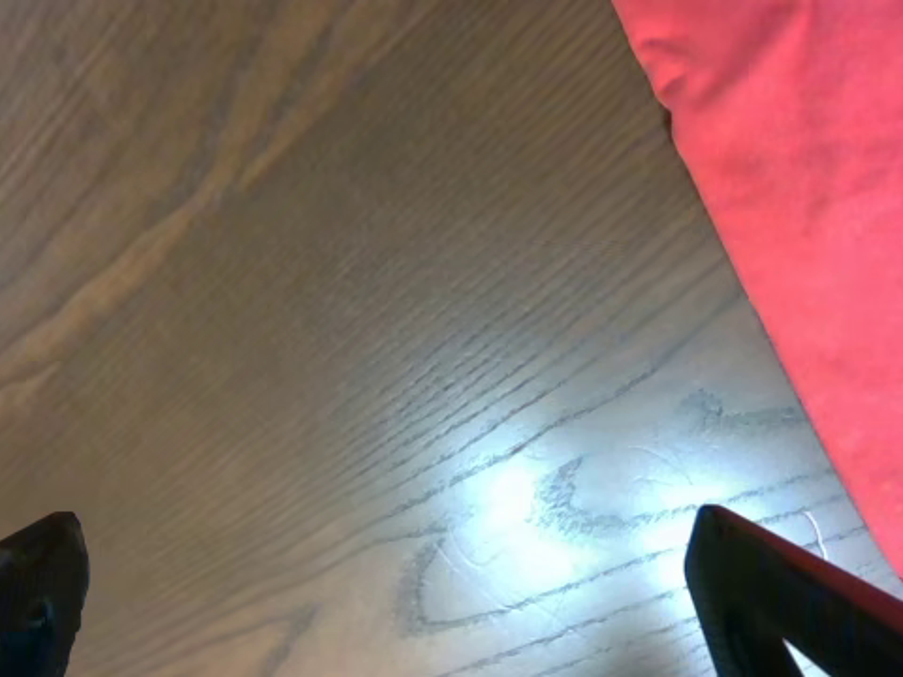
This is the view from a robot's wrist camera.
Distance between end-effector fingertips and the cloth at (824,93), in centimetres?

The cloth at (824,93) is 21.4 centimetres away.

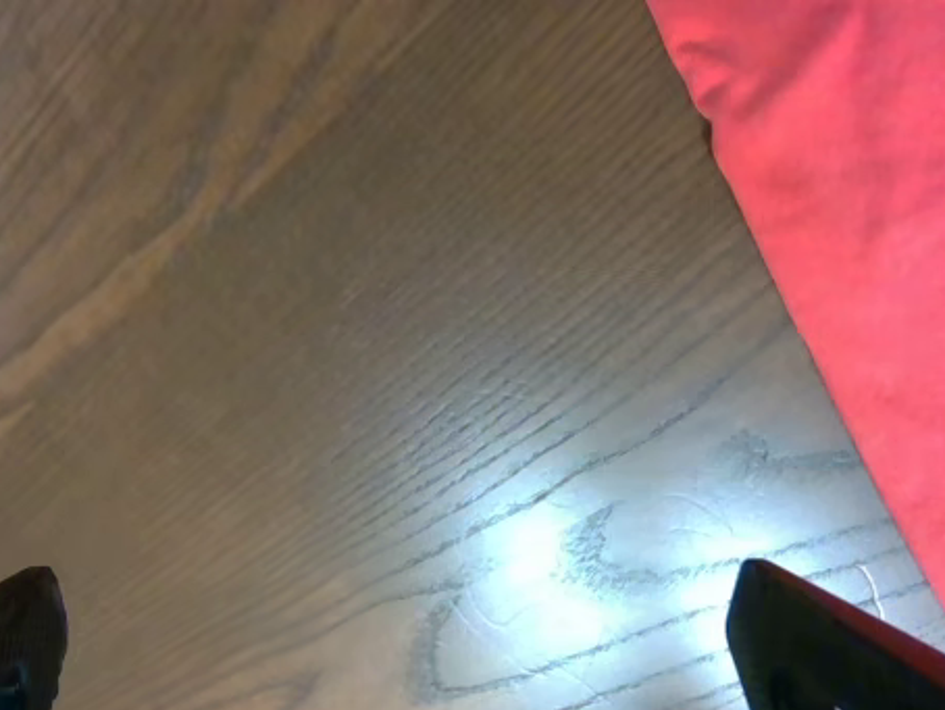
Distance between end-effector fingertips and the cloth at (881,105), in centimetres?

The cloth at (881,105) is 21.4 centimetres away.

